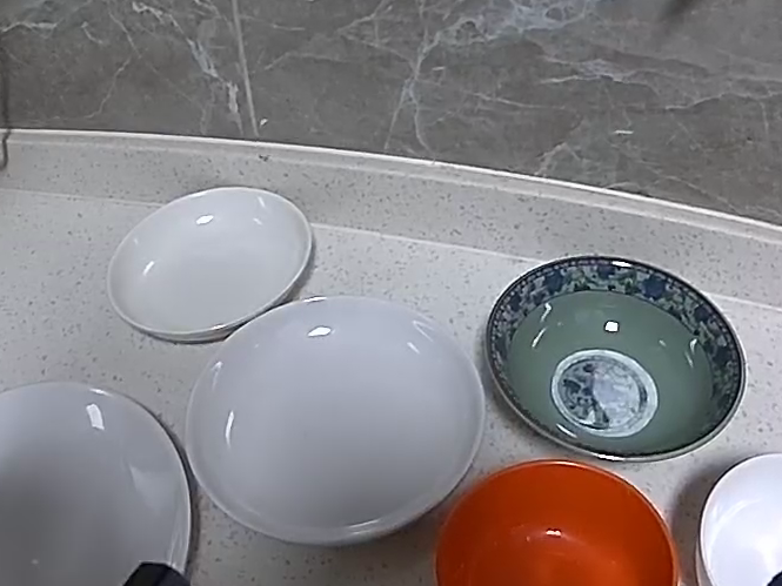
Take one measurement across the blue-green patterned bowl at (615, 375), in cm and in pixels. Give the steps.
Real span ≈ 14.7 cm
Edge pixels: (490, 317), (739, 400)
Span in pixels = √((739 − 490)² + (400 − 317)²) = 262 px
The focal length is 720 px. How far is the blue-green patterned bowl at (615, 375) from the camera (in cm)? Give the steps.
Depth = focal length × real span ÷ span in pixels = 720 × 14.7 ÷ 262 = 40.4 cm
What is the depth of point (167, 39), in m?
0.425
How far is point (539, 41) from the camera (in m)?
0.388
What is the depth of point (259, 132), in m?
0.477
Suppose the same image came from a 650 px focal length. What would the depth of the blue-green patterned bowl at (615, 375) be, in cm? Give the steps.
Depth = focal length × real span ÷ span in pixels = 650 × 14.7 ÷ 262 = 36.5 cm
